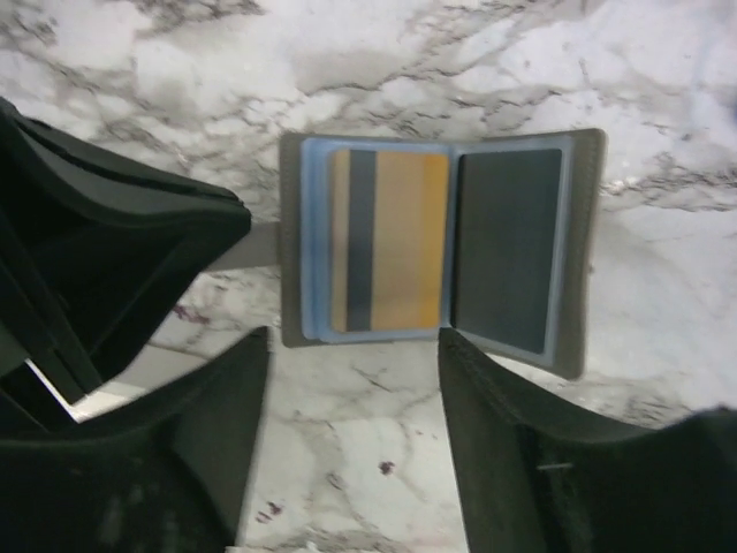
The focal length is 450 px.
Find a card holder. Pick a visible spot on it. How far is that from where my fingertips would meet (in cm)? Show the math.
Where the fingertips would meet: at (354, 339), depth ≈ 14.9 cm
Card holder: at (412, 239), depth ≈ 20.3 cm
Forward = object depth - fingertip depth = 20.3 - 14.9 = 5.4 cm
Right of the fingertips ≈ 2.4 cm
Down from the fingertips ≈ -3.8 cm
Total distance = √(forward² + right² + down²) = √(5.4² + 2.4² + (-3.8)²) = 7.0 cm
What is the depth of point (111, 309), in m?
0.128
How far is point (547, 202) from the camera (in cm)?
17.6
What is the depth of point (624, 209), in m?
0.216
